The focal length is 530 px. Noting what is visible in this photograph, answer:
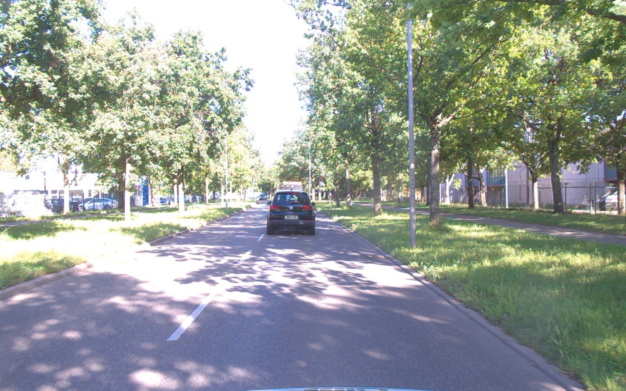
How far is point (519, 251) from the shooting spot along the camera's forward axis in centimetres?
1238

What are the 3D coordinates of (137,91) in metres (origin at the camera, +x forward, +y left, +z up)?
(24.16, 8.29, 4.41)

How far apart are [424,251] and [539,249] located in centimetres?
267

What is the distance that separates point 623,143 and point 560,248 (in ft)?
53.5

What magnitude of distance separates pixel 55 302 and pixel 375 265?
6.37 m

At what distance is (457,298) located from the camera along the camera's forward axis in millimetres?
7802

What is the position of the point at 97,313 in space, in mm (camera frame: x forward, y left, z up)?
(7000, 2929, -1542)

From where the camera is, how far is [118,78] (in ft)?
46.8

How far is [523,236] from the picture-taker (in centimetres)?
1502

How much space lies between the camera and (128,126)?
23572 mm

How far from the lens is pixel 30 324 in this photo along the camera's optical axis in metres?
6.70

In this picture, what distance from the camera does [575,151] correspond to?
2746 cm

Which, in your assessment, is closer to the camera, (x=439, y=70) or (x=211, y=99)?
(x=439, y=70)

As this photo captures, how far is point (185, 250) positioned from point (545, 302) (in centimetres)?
1073

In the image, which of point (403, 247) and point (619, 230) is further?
point (619, 230)

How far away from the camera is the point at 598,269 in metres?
9.16

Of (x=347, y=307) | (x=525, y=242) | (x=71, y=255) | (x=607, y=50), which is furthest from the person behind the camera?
(x=525, y=242)

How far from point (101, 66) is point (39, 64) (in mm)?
1633

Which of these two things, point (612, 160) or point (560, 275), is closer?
point (560, 275)

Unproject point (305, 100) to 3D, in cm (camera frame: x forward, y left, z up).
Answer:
(2865, 71, 478)

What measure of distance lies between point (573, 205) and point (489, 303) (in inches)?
999

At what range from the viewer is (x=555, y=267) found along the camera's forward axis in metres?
9.35

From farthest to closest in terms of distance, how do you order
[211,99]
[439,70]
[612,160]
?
[211,99] > [612,160] > [439,70]
